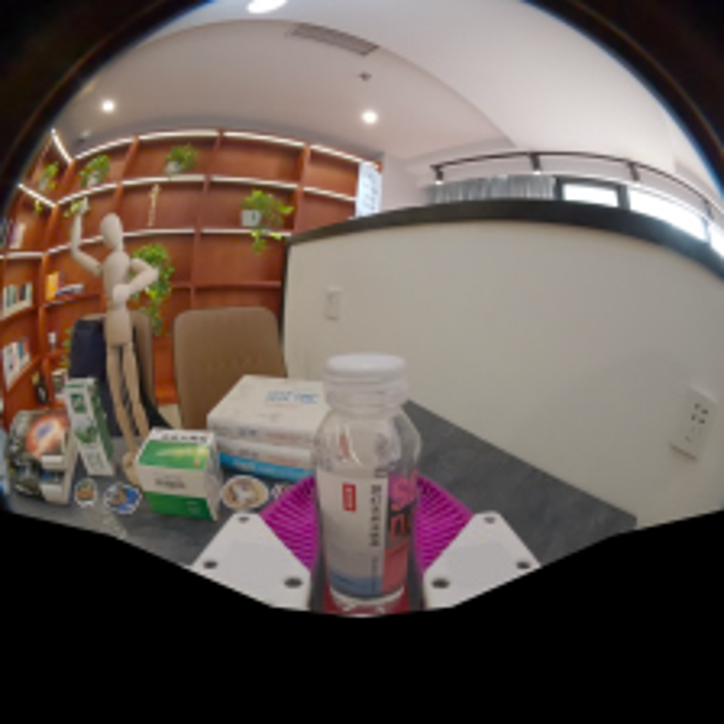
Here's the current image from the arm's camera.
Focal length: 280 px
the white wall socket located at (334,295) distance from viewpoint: 85.9 centimeters
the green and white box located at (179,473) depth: 21.4 centimeters
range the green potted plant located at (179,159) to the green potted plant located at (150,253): 78.3 centimeters
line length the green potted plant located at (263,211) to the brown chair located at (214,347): 149.6 centimeters
